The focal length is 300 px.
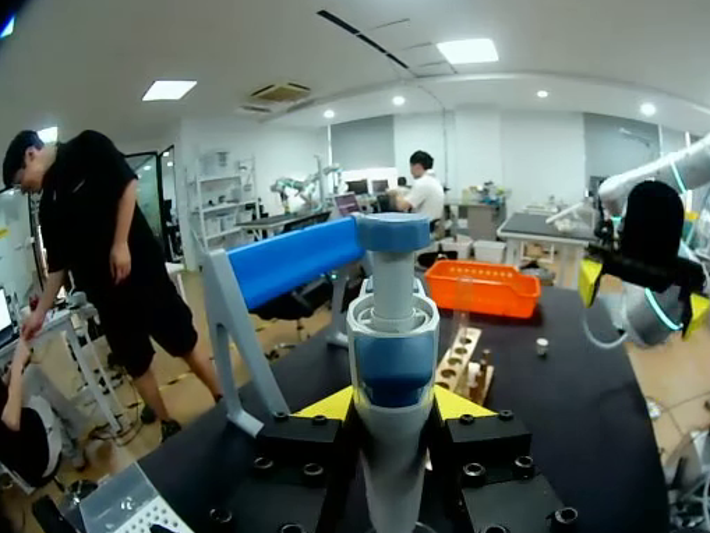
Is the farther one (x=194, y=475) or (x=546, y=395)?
(x=546, y=395)

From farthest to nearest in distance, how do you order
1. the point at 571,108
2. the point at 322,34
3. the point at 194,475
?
1. the point at 571,108
2. the point at 322,34
3. the point at 194,475

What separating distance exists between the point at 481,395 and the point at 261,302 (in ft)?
1.103

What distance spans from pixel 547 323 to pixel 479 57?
3346mm

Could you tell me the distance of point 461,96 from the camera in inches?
162.18

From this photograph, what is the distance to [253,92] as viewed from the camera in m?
3.650

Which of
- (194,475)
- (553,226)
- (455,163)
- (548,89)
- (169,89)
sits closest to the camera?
(194,475)

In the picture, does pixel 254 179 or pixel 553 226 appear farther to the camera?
pixel 254 179

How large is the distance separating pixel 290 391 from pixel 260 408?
0.064m

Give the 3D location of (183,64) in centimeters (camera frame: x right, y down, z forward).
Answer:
(-193.5, -216.8, 224.9)

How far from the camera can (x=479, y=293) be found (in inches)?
26.39

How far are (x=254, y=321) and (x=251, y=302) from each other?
2.424 metres

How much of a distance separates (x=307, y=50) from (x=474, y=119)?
338.5 centimetres

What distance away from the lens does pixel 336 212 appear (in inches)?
99.24

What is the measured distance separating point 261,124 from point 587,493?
6163 millimetres

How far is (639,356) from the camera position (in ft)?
4.147

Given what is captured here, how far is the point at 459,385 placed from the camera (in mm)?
377

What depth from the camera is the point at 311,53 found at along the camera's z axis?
267.8cm

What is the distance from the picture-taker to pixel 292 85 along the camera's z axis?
3.618 m

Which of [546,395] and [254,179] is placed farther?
[254,179]

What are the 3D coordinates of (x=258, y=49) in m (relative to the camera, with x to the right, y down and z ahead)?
(-1.082, -2.260, 2.376)

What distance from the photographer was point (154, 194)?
4795 millimetres

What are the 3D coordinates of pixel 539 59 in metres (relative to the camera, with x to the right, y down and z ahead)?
(2.037, -2.479, 2.319)
